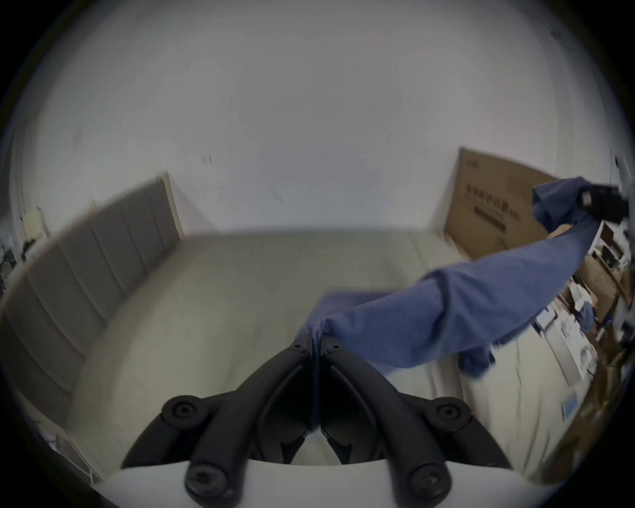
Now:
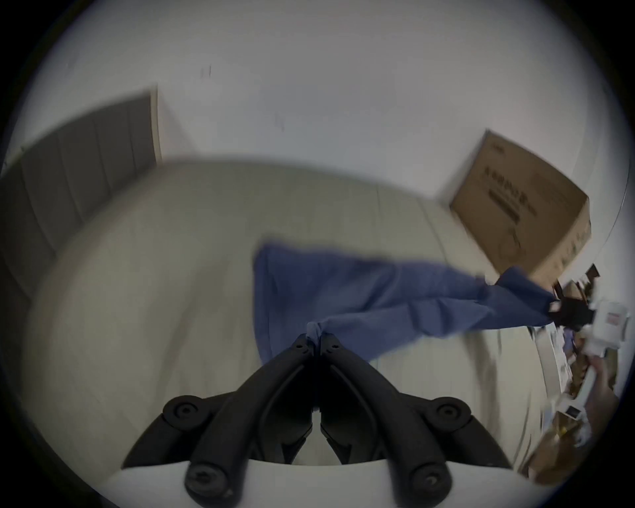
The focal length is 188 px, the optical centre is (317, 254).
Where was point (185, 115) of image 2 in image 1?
[197, 197]
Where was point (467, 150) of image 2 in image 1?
[447, 175]
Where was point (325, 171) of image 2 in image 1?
[324, 232]
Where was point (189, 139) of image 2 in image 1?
[205, 217]
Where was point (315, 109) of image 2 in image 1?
[304, 180]
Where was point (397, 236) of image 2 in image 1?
[384, 281]
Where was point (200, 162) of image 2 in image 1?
[219, 238]
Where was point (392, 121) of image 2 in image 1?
[371, 173]
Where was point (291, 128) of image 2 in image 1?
[288, 199]
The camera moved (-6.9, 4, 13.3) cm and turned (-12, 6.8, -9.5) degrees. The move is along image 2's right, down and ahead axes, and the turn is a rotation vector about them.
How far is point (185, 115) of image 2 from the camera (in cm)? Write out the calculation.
In image 1: (197, 197)
Lens distortion: too large to triangulate
Depth ~ 51.3 cm
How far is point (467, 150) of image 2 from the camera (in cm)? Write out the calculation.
In image 1: (447, 175)
Lens distortion: too large to triangulate
Depth ~ 62.8 cm
